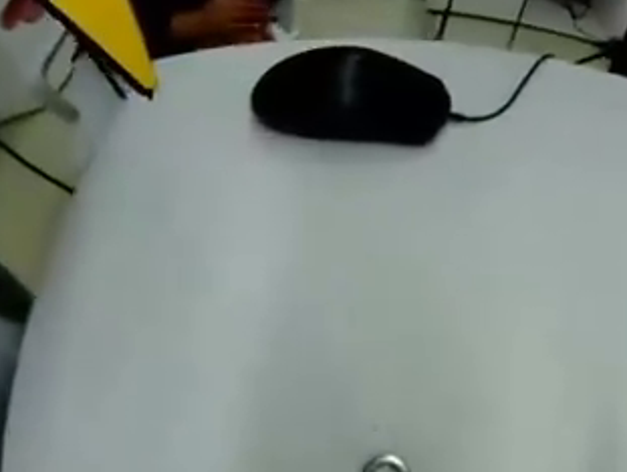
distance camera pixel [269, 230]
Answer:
I'd estimate 0.201 m.
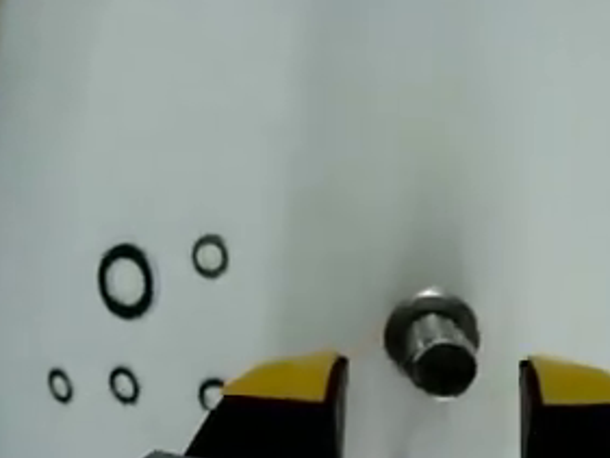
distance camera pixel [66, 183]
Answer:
I'd estimate 0.221 m.
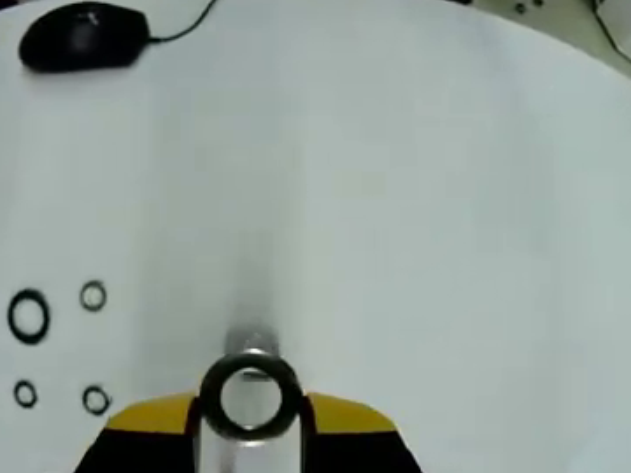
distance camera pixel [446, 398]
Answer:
I'd estimate 0.220 m.
